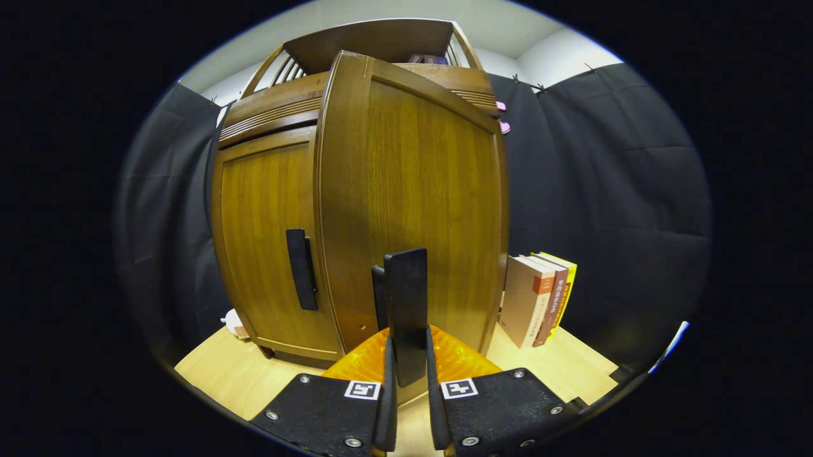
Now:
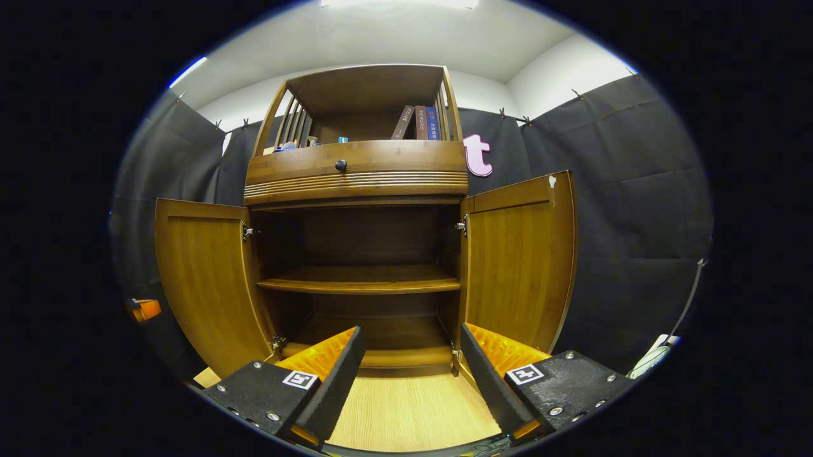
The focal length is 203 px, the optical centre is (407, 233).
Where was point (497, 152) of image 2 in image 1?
[513, 113]
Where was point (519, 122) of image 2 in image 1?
[534, 88]
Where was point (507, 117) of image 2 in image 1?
[521, 83]
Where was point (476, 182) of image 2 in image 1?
hidden
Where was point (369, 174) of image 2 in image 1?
hidden
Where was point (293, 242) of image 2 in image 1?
hidden
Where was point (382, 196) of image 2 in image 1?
hidden
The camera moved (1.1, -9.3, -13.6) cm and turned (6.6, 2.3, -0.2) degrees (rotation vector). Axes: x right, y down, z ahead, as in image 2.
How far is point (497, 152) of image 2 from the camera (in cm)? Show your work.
Match in image 1: (513, 113)
Lens distortion: too large to triangulate
Depth ≈ 108.2 cm
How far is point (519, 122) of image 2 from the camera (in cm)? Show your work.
Match in image 1: (534, 88)
Lens distortion: too large to triangulate
Depth ≈ 118.1 cm
